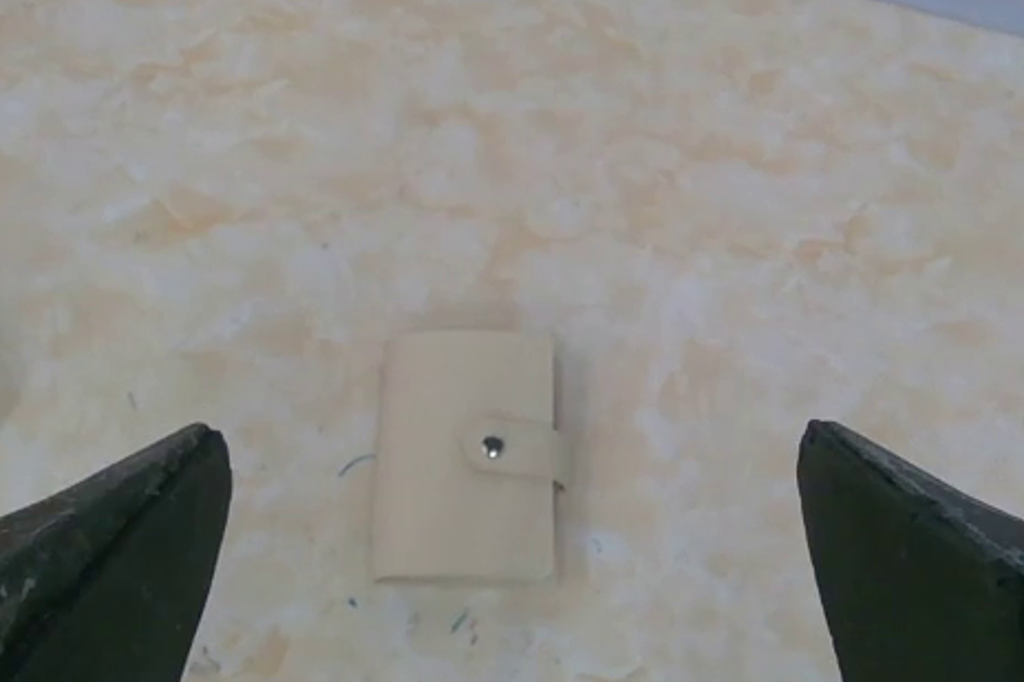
**How wide does the hand have to open to take the tan wallet @ <471, 444>?
Options: 3 in | 5 in**
3 in

